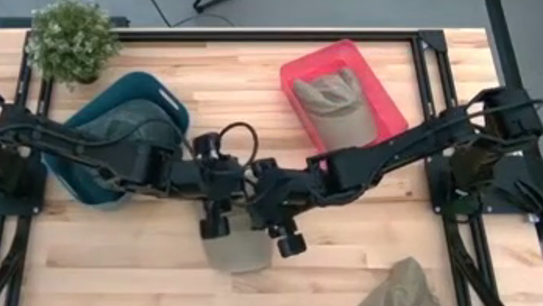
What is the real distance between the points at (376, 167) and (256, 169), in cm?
24.1
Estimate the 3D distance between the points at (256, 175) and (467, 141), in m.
0.372
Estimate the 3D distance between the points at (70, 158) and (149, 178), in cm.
11.5
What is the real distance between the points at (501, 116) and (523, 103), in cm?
3.2
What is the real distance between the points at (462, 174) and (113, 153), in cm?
61.6
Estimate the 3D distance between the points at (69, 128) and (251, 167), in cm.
35.7
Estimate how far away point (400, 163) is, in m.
0.735
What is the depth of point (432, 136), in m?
0.695
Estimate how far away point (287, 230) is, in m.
0.894
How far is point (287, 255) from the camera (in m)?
0.867
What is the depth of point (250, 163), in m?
0.924
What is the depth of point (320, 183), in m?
0.790
